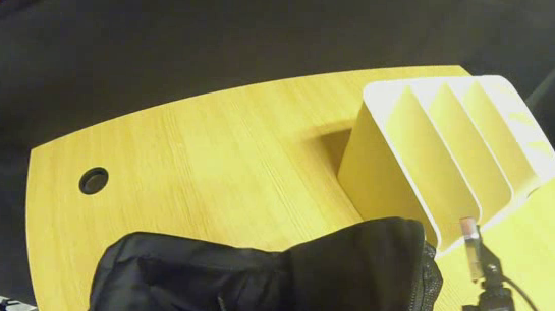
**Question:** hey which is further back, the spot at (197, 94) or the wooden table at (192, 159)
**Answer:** spot at (197, 94)

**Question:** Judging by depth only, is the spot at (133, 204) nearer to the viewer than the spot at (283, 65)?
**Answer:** Yes.

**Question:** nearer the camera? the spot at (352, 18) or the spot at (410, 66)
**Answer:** spot at (352, 18)

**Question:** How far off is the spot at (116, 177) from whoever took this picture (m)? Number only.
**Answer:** 0.493

